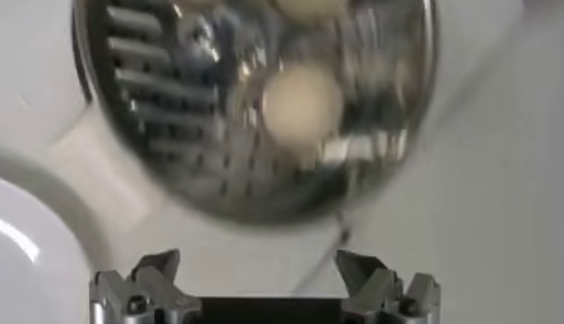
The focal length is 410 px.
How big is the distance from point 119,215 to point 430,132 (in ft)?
1.590

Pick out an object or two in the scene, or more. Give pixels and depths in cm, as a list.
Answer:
- steamer [385,117]: 37.5 cm

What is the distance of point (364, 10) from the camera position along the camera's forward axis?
416mm

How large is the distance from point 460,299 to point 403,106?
509 mm

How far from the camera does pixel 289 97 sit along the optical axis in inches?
13.53

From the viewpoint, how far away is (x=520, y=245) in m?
0.803

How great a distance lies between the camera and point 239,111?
36.6 cm

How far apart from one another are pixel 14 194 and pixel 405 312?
393 millimetres

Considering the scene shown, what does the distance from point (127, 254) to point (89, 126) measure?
15.4cm

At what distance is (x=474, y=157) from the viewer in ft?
2.358

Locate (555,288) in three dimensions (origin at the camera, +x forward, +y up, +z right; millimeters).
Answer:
(864, -248, 534)

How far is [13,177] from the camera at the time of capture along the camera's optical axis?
40.1cm

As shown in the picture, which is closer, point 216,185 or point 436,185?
point 216,185

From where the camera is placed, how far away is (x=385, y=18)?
1.341ft

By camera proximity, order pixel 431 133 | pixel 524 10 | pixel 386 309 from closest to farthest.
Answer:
pixel 386 309
pixel 431 133
pixel 524 10

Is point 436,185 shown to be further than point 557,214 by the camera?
No

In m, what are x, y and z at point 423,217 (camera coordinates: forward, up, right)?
(0.677, -0.088, 0.222)

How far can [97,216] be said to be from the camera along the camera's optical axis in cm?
44.5
